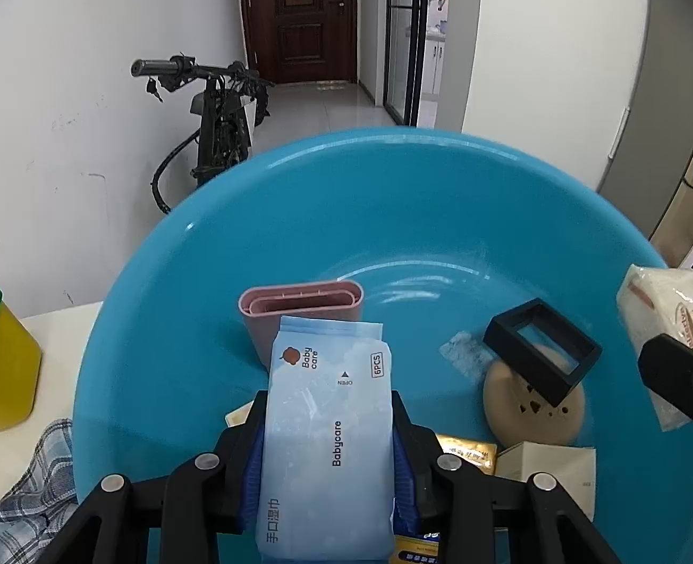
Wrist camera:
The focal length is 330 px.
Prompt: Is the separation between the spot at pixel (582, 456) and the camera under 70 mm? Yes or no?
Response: No.

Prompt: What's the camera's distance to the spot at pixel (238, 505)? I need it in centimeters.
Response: ~6.0 cm.

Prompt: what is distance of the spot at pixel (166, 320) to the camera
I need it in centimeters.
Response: ~13.6 cm.

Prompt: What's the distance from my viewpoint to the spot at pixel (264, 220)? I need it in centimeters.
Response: ~19.2 cm.

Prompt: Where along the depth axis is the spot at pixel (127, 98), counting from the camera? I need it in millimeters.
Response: ~832 mm.

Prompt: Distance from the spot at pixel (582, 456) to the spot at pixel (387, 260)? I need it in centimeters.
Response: ~18.2 cm.

